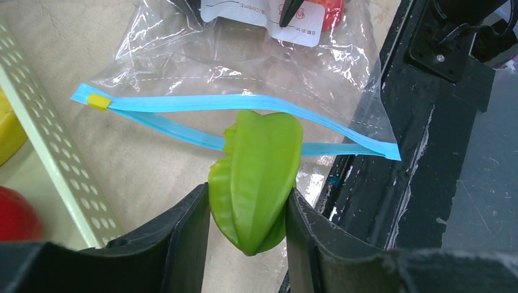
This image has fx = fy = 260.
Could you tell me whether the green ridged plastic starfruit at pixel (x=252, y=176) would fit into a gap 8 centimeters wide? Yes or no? yes
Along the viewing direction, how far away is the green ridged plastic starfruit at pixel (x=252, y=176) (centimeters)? The camera is 13.0 centimeters from the green ridged plastic starfruit at pixel (x=252, y=176).
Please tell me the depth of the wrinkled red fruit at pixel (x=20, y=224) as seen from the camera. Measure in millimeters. About 170 millimeters from the camera.
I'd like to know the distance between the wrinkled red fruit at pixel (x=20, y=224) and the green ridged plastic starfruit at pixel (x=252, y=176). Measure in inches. Around 6.4 inches.
